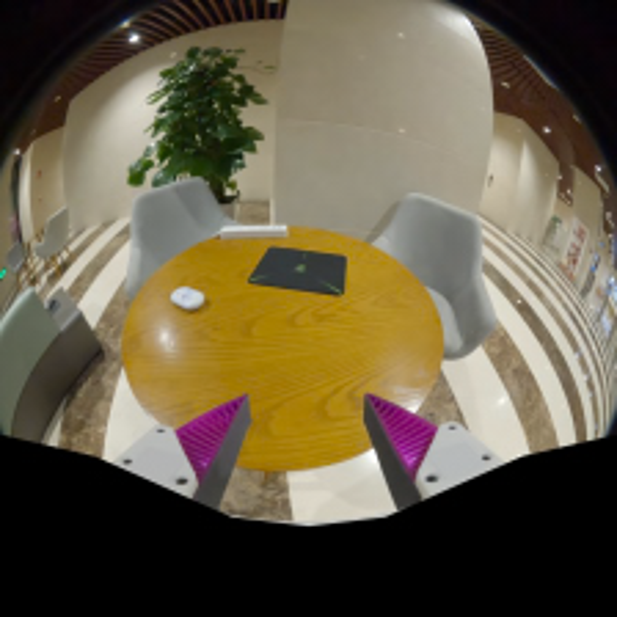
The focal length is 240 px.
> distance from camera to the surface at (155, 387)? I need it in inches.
approximately 14.0 in
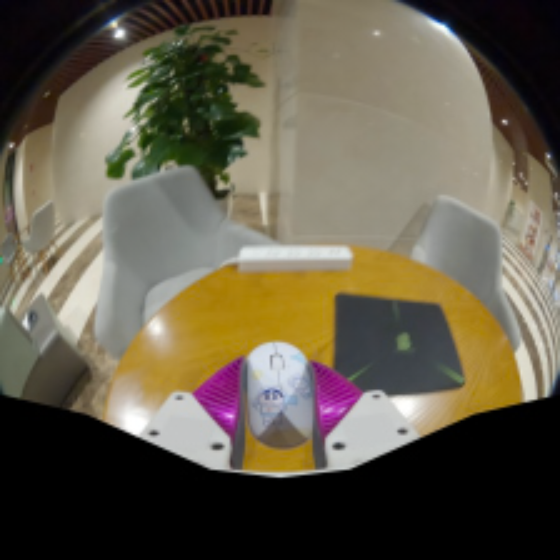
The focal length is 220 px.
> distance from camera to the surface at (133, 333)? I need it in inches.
approximately 22.3 in
